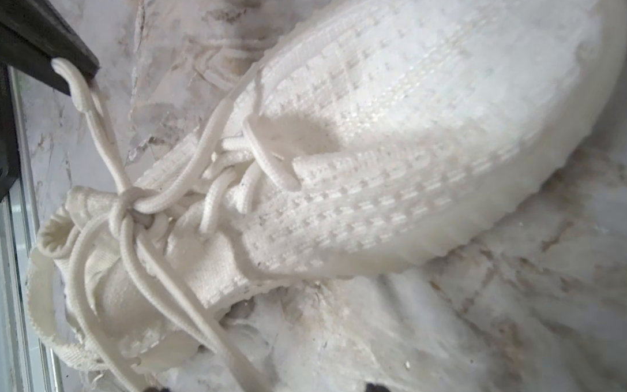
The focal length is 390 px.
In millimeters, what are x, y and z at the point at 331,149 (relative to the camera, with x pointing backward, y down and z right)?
(-120, -14, 5)

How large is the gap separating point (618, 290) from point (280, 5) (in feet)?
0.52

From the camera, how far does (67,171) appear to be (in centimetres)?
27.7

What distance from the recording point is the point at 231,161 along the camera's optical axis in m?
0.12

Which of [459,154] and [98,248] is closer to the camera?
[459,154]

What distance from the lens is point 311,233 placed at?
11.4cm

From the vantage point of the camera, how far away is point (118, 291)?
0.417ft

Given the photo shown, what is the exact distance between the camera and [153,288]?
115mm

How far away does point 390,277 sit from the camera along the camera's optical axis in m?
0.15

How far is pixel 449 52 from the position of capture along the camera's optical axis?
108mm

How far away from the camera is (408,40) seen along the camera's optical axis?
11.3 cm

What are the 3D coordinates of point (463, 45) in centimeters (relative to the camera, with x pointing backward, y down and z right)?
(-10.6, -3.7, 3.8)

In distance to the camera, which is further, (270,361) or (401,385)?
(270,361)

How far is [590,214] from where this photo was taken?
0.12m

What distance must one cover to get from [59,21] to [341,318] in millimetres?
142

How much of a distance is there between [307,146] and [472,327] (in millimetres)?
75

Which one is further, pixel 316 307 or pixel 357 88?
pixel 316 307

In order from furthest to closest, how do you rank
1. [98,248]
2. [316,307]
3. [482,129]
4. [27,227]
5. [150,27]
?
[27,227], [150,27], [316,307], [98,248], [482,129]

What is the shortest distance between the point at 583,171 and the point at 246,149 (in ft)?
0.32

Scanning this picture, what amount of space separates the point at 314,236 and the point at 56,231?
10.3 centimetres

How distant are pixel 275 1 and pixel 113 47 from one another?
0.465 ft

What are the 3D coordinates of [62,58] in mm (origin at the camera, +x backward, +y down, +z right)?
(-119, -43, -85)

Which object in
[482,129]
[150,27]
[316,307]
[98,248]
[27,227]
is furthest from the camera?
[27,227]
